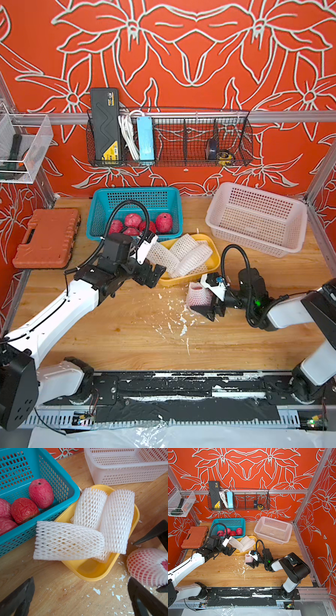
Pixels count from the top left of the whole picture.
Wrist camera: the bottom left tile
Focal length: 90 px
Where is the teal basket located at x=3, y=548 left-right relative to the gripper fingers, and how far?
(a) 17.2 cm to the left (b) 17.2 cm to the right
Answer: a
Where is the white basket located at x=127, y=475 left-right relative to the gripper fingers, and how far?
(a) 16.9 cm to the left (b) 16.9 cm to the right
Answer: b
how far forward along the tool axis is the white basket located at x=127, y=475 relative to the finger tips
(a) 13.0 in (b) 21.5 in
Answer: a
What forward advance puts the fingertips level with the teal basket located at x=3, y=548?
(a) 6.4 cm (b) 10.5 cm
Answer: b
